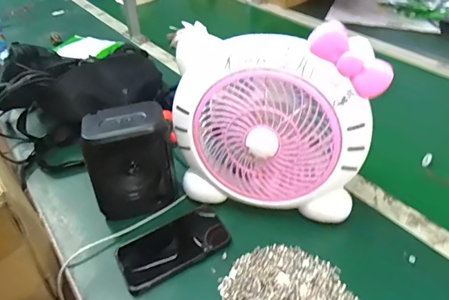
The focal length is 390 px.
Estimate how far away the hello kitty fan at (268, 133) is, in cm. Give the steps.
Endpoints: (174, 92), (386, 91)
Actual size ~ 27.9 cm
Size in the image = sqrt((386 - 174)**2 + (92 - 91)**2) = 212 px
Distance = focal length * actual size / size in the image = 390 * 27.9 / 212 = 51.3 cm
